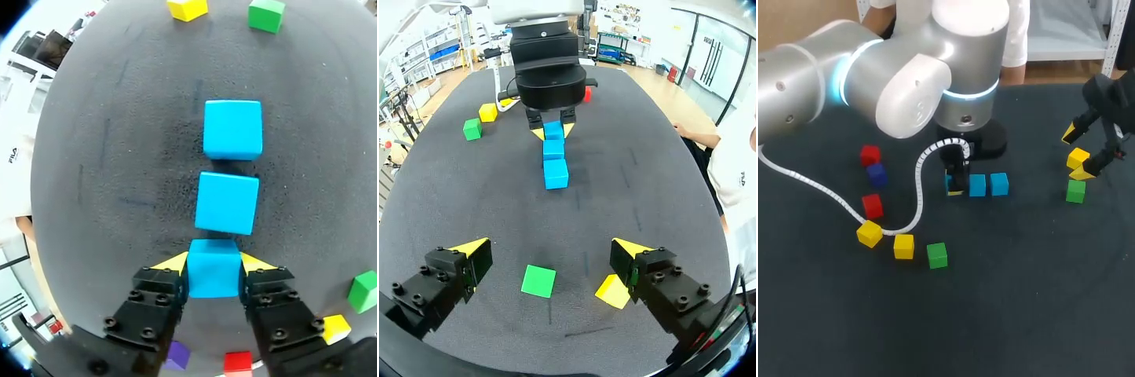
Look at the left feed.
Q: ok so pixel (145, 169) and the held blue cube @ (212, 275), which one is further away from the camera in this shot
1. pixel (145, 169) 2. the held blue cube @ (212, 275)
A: 1
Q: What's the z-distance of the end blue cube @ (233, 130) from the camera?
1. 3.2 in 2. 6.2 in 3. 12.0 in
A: 1
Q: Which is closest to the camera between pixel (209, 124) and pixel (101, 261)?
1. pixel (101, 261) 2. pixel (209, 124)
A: 2
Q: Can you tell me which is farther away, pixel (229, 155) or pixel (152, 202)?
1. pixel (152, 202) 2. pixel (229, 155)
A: 1
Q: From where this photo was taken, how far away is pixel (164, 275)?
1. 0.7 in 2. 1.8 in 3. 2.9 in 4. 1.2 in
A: 3
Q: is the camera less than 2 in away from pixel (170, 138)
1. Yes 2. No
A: 2
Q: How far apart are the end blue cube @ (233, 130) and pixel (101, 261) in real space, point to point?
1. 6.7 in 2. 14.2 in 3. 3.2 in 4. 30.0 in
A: 1
